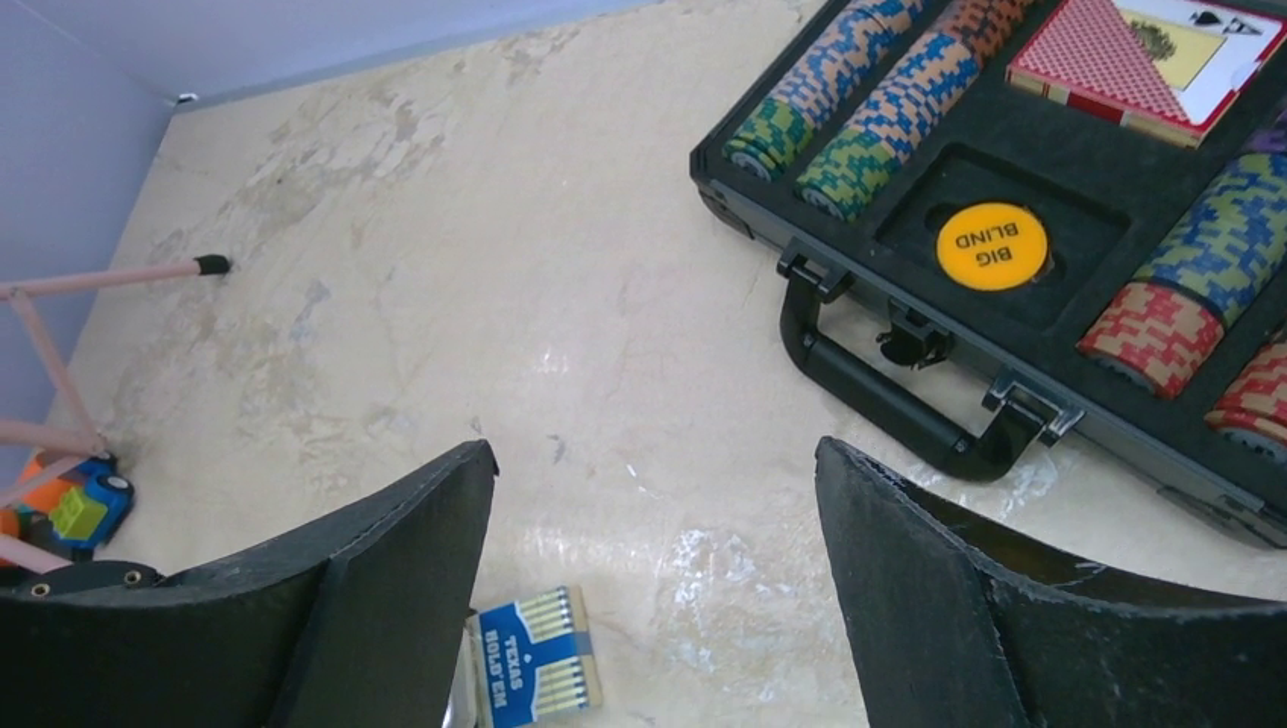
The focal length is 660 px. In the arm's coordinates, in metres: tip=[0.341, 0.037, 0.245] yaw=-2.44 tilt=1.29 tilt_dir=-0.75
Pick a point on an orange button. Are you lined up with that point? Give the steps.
Orange button: at (994, 246)
Going straight down, the gripper lands at: (827, 603)
Gap right in the image ≈ 0.109 m
Gap up in the image ≈ 0.152 m
Image right, in the arm's axes = (cos(yaw), sin(yaw)) = (cos(-2.44), sin(-2.44)) = (-0.764, -0.645)
Image up, in the arm's axes = (-sin(yaw), cos(yaw)) = (0.645, -0.764)
Move = gap right · image right + gap up · image up = 0.109 · (-0.764, -0.645) + 0.152 · (0.645, -0.764) = (0.015, -0.186) m
Target = tip + move = (0.341, 0.037) + (0.015, -0.186) = (0.356, -0.149) m
Length of the move = √(0.015² + (-0.186)²) = 0.187 m
Lined up (within 0.02 m)? 0.187 ≥ 0.02, so no
